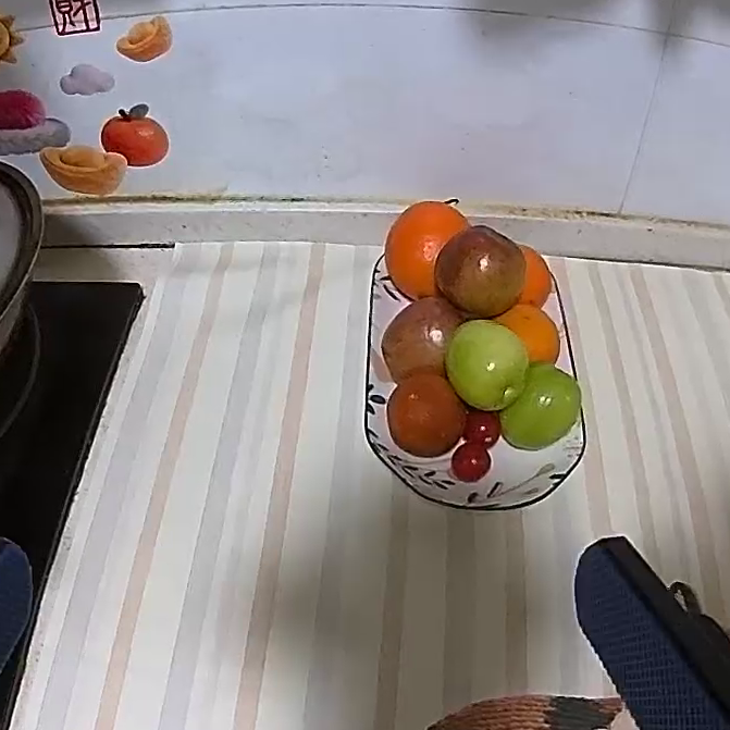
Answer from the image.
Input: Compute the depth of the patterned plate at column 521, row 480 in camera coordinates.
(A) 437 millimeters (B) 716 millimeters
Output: A
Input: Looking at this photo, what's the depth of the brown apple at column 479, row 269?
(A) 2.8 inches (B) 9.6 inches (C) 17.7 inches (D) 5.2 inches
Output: C
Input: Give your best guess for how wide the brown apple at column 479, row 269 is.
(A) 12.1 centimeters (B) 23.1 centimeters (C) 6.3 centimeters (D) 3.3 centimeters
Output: C
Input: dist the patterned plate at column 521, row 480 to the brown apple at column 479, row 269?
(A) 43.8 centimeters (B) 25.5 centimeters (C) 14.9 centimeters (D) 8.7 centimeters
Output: C
